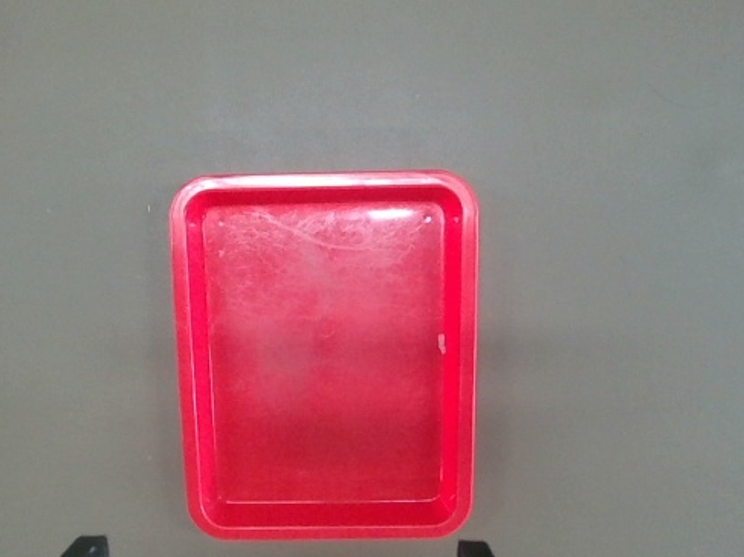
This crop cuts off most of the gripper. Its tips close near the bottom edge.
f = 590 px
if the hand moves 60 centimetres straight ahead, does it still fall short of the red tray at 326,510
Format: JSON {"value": false}
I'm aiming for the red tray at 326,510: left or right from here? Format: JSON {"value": "right"}
